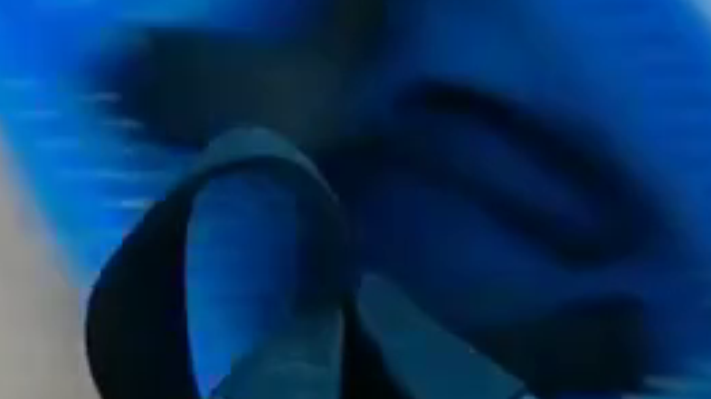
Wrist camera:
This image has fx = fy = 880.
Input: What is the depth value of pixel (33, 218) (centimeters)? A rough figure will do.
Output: Approximately 20cm.
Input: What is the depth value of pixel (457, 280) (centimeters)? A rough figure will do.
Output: Approximately 19cm.
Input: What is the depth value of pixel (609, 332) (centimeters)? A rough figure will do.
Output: Approximately 19cm.
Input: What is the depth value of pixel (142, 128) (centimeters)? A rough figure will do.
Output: Approximately 17cm.
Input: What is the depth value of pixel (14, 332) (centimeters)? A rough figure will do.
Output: Approximately 20cm.
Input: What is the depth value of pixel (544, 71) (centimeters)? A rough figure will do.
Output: Approximately 20cm.
